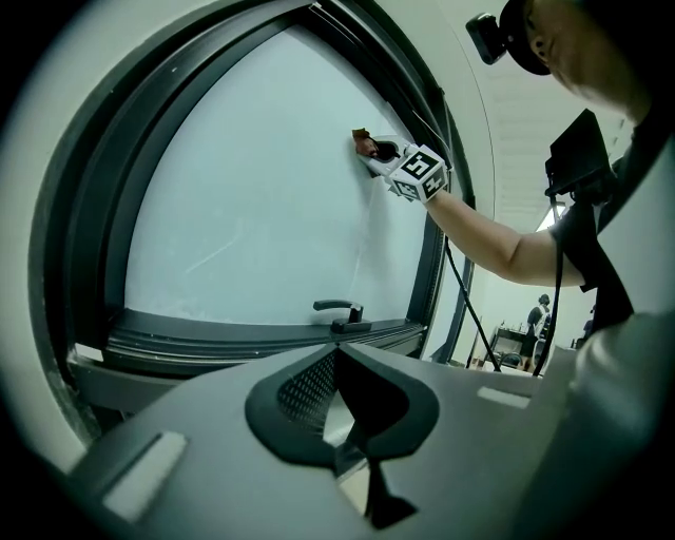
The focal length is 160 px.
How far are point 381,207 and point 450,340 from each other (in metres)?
2.37

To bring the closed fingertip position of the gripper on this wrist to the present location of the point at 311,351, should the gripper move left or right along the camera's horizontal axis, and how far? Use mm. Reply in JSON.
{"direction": "left", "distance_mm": 25}

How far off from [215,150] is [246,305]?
23.6cm

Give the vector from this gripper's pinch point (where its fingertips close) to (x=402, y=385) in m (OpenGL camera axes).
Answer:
(0.020, 0.002, 0.052)

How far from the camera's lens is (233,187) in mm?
189

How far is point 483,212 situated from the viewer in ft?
7.25

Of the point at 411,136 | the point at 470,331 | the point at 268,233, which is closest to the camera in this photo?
the point at 268,233

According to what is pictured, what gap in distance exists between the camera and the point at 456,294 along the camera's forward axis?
5.373ft

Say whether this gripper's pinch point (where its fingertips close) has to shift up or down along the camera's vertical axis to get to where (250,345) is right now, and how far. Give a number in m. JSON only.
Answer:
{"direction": "down", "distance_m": 0.046}

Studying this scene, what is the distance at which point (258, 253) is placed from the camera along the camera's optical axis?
0.753 ft

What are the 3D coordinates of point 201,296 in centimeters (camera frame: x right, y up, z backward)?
(-19.0, -4.0, -18.1)

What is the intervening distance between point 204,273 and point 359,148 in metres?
0.38

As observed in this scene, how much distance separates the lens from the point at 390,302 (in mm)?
521

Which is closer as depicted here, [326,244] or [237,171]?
[237,171]

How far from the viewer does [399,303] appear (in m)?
0.57

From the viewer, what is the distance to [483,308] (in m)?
2.40

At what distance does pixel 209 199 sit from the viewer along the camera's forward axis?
0.17 m

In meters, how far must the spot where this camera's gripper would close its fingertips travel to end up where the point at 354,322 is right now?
0.23

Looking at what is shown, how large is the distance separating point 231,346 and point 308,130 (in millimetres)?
378

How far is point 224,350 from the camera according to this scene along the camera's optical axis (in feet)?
0.49

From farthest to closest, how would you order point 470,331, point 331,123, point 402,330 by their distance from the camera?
point 470,331
point 402,330
point 331,123

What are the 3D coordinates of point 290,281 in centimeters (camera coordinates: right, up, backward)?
(-8.4, -2.2, -27.2)

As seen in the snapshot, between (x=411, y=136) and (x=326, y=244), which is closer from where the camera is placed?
(x=326, y=244)

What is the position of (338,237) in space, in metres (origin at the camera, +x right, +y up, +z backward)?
(-0.001, 0.065, -0.331)

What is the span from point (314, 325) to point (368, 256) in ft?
0.71

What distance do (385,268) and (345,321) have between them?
22.2 cm

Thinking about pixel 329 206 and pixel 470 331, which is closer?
pixel 329 206
